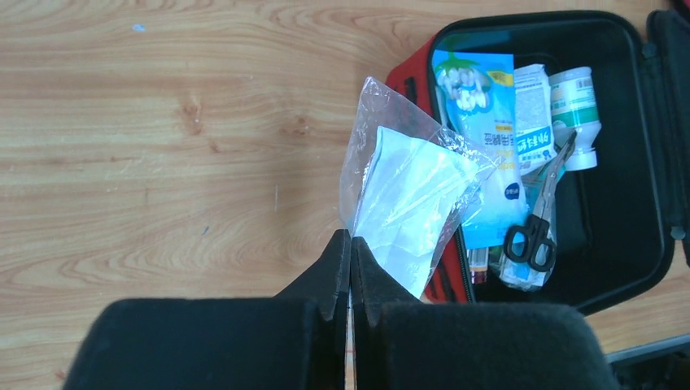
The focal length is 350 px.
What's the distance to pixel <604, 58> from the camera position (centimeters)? 34.0
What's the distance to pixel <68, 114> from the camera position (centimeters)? 26.6
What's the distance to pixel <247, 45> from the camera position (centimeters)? 30.3
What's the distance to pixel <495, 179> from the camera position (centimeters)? 30.5
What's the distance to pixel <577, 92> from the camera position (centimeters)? 34.0
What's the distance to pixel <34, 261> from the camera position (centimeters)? 25.9
